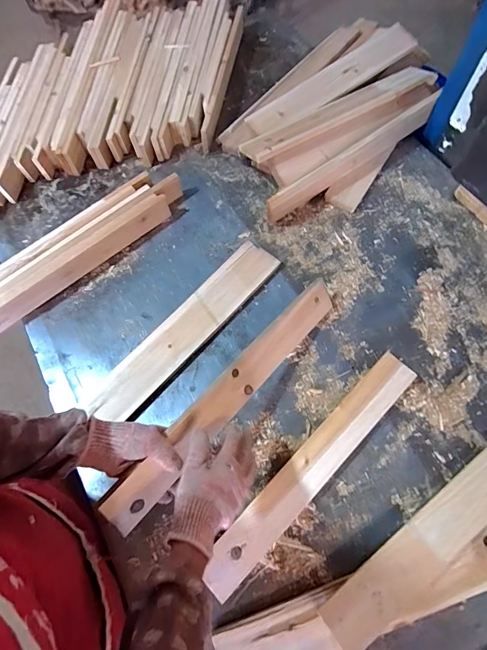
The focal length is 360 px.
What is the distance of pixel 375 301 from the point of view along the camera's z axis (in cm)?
71.6

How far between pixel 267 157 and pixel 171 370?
1.503ft

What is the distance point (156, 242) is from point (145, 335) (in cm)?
21.9

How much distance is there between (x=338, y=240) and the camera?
30.49 inches

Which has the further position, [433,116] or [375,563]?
[433,116]

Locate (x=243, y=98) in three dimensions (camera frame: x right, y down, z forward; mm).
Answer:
(1, -598, 950)

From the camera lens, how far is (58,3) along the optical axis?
6.022 feet

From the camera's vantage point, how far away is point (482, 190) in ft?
1.97

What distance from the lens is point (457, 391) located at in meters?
0.65

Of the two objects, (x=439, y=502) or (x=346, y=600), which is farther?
(x=439, y=502)

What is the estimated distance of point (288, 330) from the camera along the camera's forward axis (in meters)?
0.64

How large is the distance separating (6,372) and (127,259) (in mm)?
1072

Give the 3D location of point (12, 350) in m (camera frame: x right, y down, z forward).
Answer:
(-0.963, 0.106, 1.493)

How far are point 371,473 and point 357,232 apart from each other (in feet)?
1.59

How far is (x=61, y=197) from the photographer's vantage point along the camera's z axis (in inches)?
34.09

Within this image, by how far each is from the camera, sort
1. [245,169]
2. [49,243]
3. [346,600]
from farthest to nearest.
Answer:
1. [245,169]
2. [49,243]
3. [346,600]

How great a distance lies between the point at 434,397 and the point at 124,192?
737 mm

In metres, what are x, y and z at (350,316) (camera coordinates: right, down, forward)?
(0.212, -0.017, 0.707)

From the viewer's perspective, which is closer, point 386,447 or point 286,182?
point 386,447

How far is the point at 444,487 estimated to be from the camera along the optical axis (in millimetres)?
584

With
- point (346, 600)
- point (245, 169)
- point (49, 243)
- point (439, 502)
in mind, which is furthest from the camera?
point (245, 169)

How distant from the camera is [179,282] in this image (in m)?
0.76

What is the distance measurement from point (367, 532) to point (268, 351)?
1.082 feet
